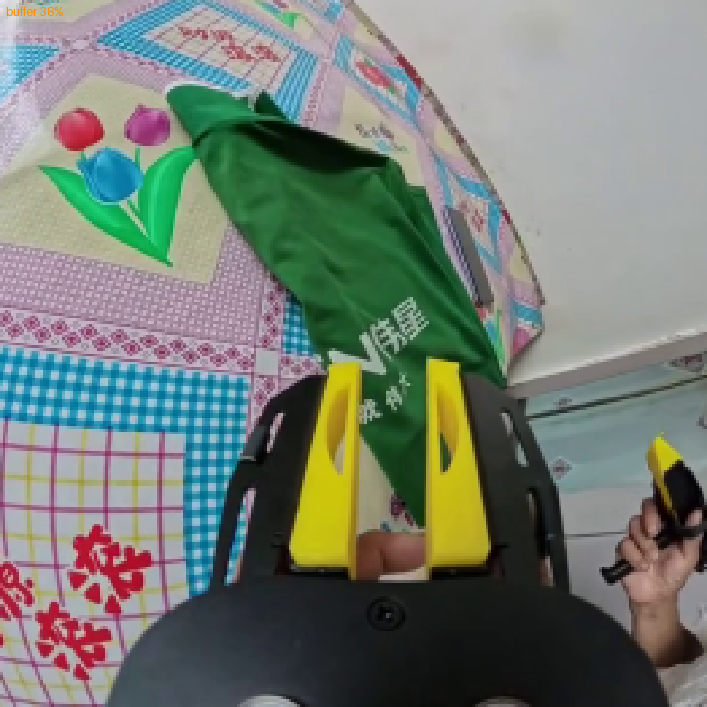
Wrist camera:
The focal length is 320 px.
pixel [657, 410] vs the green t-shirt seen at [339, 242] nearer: the green t-shirt seen at [339, 242]
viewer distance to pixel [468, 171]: 26 inches
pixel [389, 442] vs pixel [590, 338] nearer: pixel [389, 442]
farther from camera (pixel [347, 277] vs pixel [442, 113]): pixel [442, 113]
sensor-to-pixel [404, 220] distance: 14 inches
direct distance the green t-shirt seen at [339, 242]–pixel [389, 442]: 7 inches
